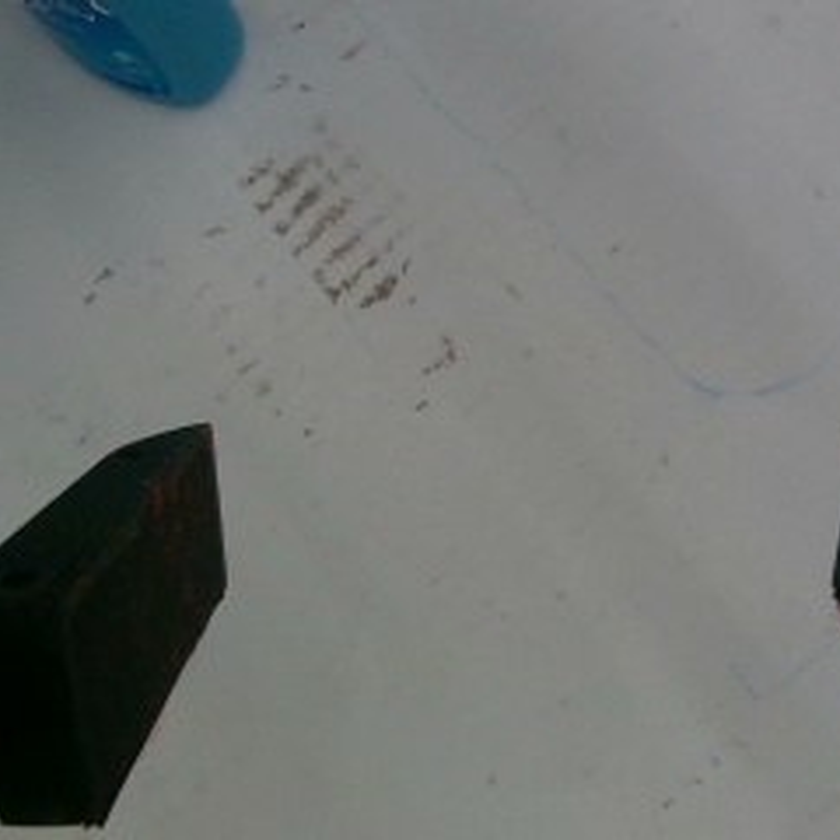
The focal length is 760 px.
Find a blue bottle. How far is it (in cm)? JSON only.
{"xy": [162, 43], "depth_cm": 28.7}
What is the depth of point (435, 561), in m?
0.274
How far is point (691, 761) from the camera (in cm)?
25.7
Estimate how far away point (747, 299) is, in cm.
28.3
